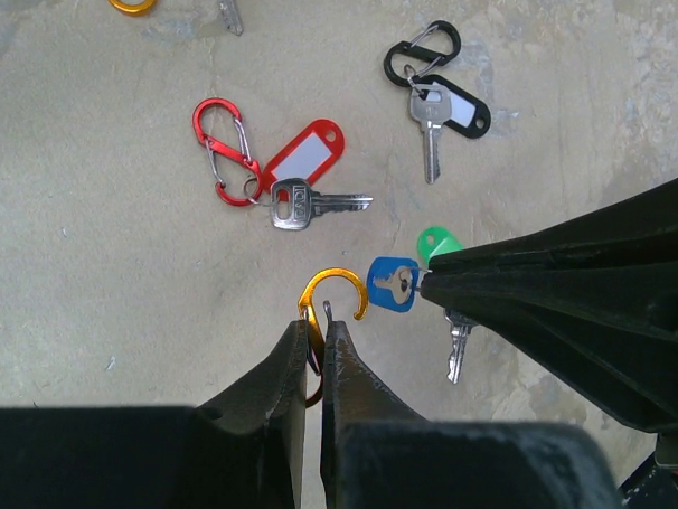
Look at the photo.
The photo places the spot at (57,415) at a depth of 3 cm.
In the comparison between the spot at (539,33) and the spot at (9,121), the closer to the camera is the spot at (9,121).
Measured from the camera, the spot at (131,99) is 19 cm away.
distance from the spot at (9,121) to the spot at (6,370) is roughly 10 cm
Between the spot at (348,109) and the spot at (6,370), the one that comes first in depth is the spot at (6,370).
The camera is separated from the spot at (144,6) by 19 cm.
